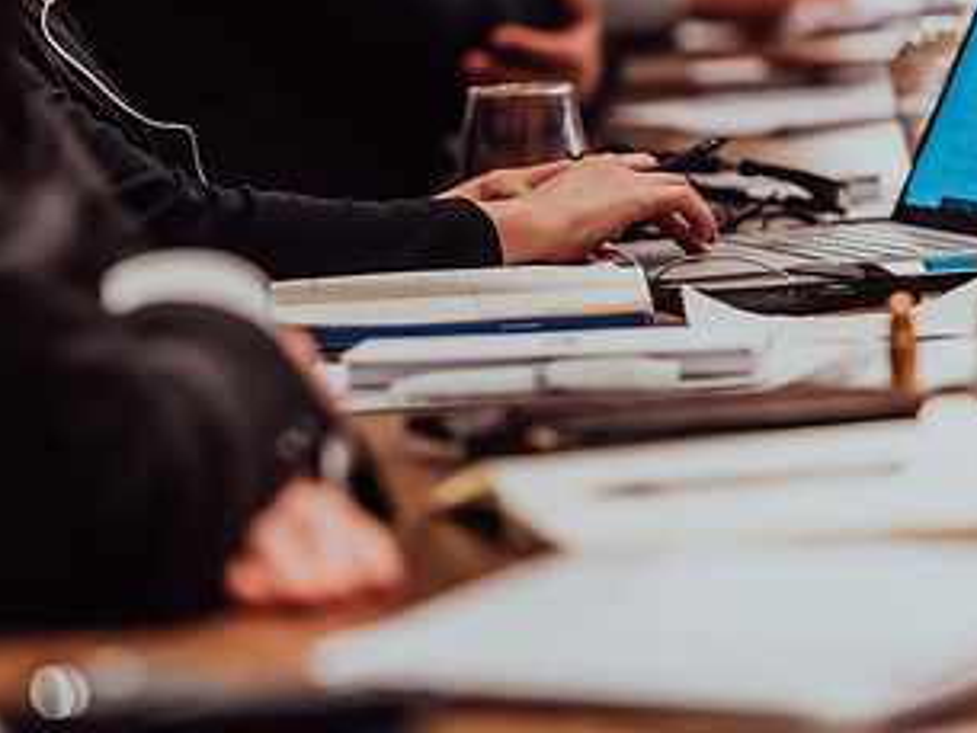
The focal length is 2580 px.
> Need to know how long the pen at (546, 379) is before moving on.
0.4 feet
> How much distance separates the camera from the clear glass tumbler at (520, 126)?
5.3 feet
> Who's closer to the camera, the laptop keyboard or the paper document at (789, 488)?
the paper document
